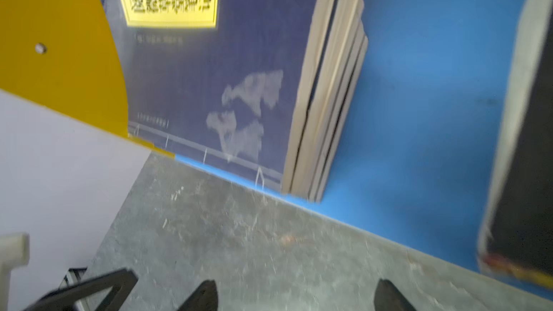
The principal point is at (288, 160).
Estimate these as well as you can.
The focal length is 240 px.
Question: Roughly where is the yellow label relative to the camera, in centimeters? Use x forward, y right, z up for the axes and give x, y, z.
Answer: [18.0, -10.0, 10.9]

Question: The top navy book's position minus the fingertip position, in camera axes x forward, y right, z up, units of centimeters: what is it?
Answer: [6.9, -5.7, 14.1]

